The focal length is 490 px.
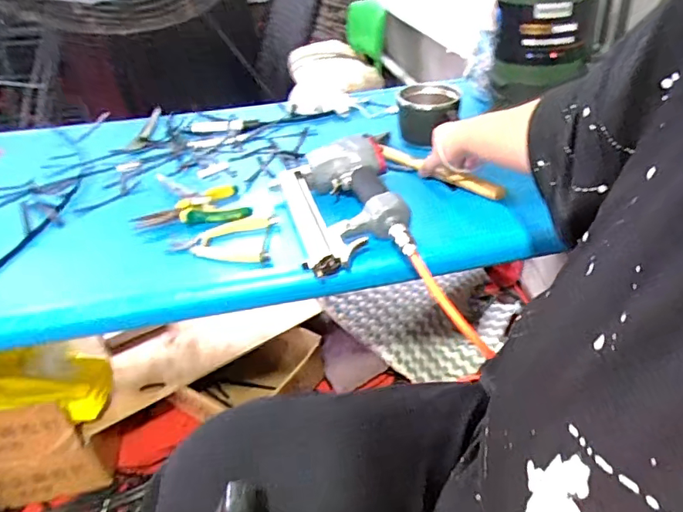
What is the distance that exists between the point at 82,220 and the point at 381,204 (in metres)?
0.429

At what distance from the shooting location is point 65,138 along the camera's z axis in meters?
0.958

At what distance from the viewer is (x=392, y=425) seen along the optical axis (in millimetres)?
389

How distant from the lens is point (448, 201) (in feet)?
2.240

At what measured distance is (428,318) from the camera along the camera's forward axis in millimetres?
1042

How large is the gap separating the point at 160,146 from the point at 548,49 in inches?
26.31

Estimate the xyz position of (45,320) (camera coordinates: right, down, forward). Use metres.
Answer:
(-0.320, 0.070, 0.551)

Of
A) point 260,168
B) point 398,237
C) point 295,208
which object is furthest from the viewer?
point 260,168

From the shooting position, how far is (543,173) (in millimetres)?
456

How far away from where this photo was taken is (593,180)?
0.315 meters

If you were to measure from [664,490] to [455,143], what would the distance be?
52.5 centimetres

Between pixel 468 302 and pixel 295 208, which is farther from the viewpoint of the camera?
pixel 468 302

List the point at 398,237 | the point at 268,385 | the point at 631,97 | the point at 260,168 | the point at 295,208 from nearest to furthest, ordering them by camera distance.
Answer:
1. the point at 631,97
2. the point at 398,237
3. the point at 295,208
4. the point at 260,168
5. the point at 268,385

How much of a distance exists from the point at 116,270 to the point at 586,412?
55.9 centimetres

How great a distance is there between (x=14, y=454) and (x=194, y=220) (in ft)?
1.710

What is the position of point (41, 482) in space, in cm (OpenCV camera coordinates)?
(-51.6, 39.1, 87.6)

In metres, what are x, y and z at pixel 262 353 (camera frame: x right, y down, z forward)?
(-0.167, 0.210, 1.058)

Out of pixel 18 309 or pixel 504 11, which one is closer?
pixel 18 309

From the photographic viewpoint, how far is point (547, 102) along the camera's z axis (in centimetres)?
44.4

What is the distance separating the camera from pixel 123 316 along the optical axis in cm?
55.4

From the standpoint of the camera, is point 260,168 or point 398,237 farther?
point 260,168

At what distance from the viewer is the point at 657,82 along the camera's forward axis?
9.74 inches

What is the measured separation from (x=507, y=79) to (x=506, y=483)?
687mm
